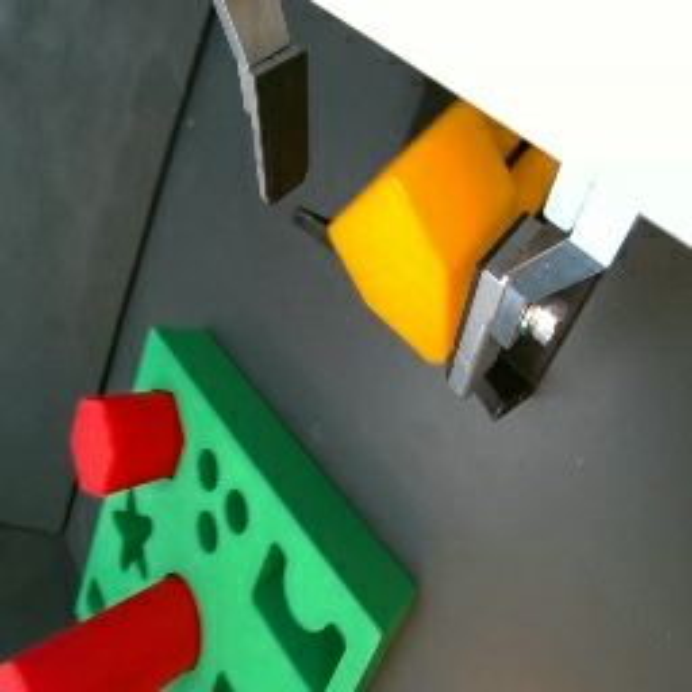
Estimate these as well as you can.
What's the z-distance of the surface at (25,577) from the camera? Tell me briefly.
About 454 mm from the camera.
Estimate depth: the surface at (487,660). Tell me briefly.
232 mm.
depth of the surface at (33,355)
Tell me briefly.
Roughly 417 mm from the viewpoint.
